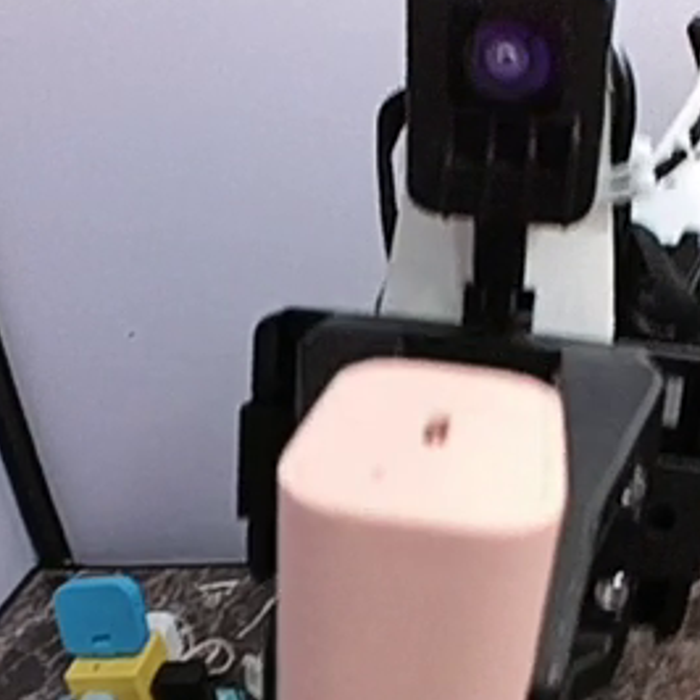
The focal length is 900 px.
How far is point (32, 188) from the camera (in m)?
0.838
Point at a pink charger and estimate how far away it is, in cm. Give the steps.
Location: (425, 467)
Opposite edges: (278, 588), (540, 619)
Span in the image = √((540 - 278)² + (619 - 588)²) = 264 px
Real span ≈ 2.5 cm
Depth = focal length · real span / span in the image = 900 · 2.5 / 264 = 8.5 cm
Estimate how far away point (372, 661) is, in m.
0.082
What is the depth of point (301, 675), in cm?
8.6
